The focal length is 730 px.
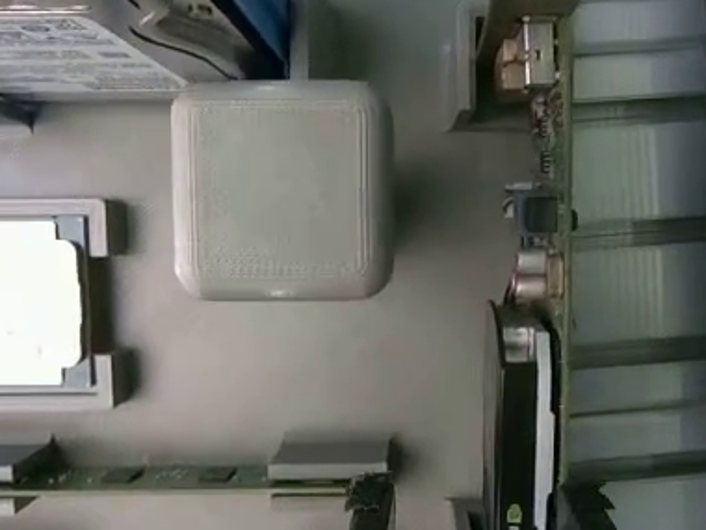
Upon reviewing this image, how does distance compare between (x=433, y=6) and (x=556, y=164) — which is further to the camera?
(x=433, y=6)

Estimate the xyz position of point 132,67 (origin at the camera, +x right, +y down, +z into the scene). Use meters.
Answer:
(-0.053, -0.047, 0.185)

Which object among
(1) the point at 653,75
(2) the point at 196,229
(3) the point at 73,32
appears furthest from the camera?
(1) the point at 653,75

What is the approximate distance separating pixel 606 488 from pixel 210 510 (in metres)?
0.132

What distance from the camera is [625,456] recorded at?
0.237 meters

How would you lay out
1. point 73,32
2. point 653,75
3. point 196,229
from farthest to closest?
point 653,75, point 73,32, point 196,229

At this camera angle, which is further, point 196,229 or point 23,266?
point 23,266

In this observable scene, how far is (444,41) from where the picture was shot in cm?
23.0

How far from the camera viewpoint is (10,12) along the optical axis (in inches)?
5.47

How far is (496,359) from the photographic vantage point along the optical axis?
16.3 centimetres

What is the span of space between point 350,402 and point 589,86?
0.129m

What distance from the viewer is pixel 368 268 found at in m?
0.097

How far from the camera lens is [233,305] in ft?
0.790

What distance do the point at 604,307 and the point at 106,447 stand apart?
17.0cm

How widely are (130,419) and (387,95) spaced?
13.3 cm

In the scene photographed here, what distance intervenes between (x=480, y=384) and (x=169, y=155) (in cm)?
12.3

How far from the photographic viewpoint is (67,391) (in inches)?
9.32

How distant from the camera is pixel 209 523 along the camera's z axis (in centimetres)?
24.4

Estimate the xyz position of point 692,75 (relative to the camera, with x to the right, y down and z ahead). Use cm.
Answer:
(11.0, -6.2, 22.8)

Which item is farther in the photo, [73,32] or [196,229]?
[73,32]

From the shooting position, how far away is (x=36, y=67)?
0.607 ft

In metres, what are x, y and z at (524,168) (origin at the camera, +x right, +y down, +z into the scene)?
(0.055, -0.031, 0.231)

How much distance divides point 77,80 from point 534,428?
145mm
